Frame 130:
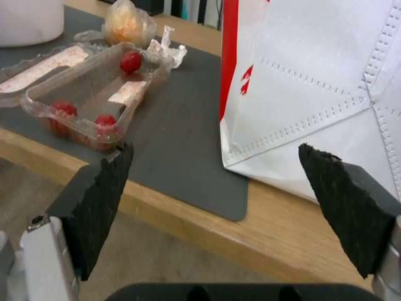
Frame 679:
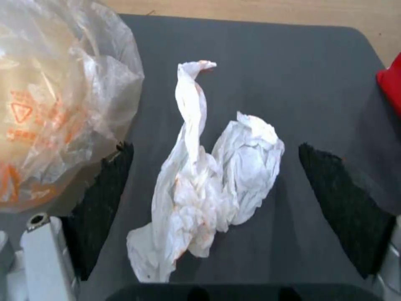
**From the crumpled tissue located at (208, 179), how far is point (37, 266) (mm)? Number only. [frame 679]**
66

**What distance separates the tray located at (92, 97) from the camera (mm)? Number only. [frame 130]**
273

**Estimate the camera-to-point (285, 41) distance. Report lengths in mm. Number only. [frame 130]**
175

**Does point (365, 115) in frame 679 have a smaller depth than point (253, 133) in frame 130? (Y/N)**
Y

